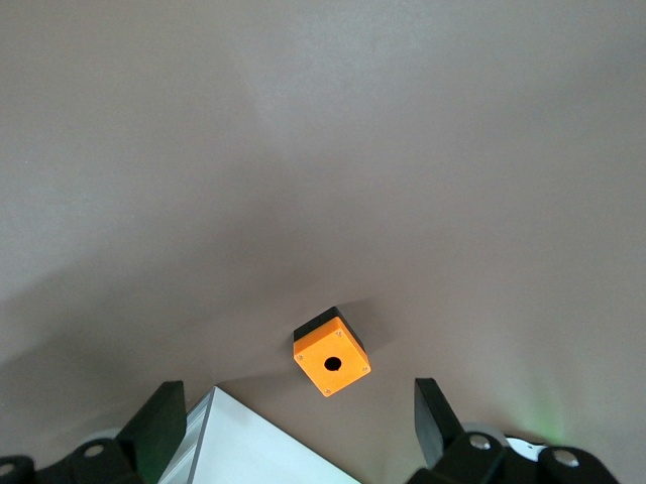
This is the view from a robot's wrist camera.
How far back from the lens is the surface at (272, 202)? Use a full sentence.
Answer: In camera coordinates, the surface at (272, 202) has a depth of 19.4 in.
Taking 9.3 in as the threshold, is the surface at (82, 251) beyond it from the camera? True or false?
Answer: True.
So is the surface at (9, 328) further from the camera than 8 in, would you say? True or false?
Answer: True.
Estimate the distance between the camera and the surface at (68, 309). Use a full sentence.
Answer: As far as I can tell, the surface at (68, 309) is 20.3 in from the camera.
